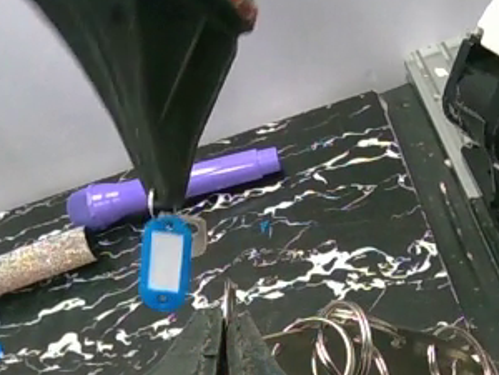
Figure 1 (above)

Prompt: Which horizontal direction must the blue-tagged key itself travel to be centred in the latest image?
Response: right

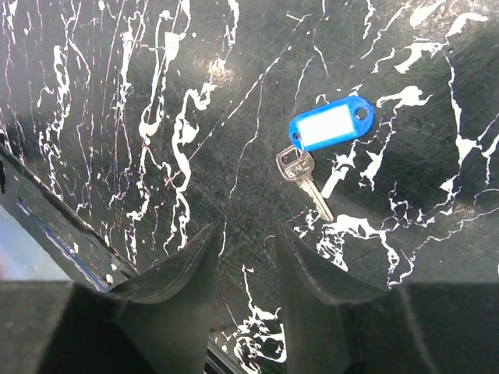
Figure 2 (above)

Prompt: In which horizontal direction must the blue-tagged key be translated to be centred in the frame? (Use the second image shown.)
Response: left

